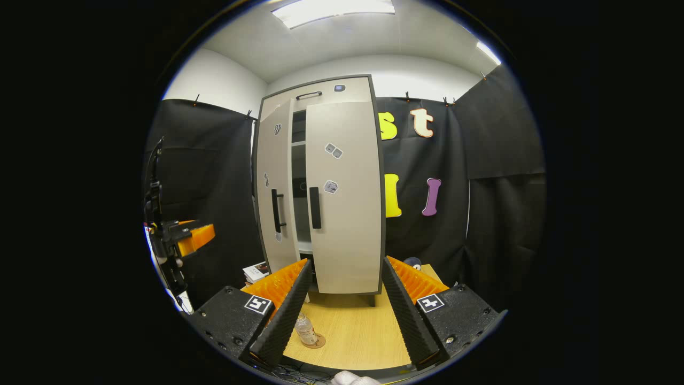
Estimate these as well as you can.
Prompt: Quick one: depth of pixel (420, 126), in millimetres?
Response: I'd say 888 millimetres.

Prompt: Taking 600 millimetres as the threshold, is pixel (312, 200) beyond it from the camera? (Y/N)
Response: N.

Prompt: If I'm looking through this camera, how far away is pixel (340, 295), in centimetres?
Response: It's 68 centimetres away.

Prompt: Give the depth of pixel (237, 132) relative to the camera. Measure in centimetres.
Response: Looks like 80 centimetres.

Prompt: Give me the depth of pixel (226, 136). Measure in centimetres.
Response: Close to 72 centimetres.

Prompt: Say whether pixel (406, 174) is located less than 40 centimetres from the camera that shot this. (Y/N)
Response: N.

